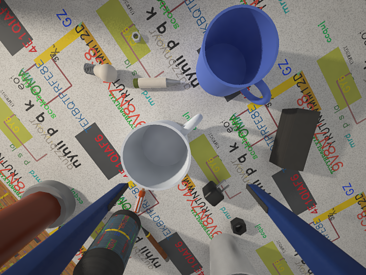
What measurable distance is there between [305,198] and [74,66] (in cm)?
48.8

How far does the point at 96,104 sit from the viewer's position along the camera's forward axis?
25.7 cm

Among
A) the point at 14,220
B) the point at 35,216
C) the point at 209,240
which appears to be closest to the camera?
the point at 14,220

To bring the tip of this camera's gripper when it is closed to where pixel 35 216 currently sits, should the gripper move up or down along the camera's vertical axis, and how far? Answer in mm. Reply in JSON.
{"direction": "down", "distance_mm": 77}

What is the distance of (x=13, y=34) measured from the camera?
241 mm

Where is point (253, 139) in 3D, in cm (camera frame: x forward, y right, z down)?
(26.6, 12.9, 0.4)

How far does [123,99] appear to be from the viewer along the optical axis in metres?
0.256

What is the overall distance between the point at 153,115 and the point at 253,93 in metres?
0.181

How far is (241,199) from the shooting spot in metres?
0.284

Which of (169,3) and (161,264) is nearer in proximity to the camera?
(169,3)

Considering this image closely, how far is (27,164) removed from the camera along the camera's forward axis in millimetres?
275

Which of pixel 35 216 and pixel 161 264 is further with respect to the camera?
pixel 161 264

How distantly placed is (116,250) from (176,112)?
22.9 centimetres

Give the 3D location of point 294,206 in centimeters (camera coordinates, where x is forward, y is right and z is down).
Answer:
(28.6, 22.0, 13.5)

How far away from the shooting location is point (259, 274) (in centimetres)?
31.0

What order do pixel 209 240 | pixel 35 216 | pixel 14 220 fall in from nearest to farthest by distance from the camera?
pixel 14 220 → pixel 35 216 → pixel 209 240

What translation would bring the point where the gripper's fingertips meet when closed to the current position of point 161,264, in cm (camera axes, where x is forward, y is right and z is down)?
(17.4, -4.9, 22.3)

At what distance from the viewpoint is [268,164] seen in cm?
27.3

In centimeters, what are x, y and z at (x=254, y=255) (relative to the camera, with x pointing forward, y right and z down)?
(30.3, 15.0, 24.5)

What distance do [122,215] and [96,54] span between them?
0.942ft

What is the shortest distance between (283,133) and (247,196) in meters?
0.135

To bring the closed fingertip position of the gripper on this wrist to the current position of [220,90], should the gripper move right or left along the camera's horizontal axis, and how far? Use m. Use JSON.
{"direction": "right", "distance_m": 0.049}

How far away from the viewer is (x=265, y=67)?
0.586 ft

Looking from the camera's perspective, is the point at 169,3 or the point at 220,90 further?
the point at 169,3

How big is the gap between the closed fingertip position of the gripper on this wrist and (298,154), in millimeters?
209

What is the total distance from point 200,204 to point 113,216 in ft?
0.547

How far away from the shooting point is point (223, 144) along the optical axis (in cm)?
26.8
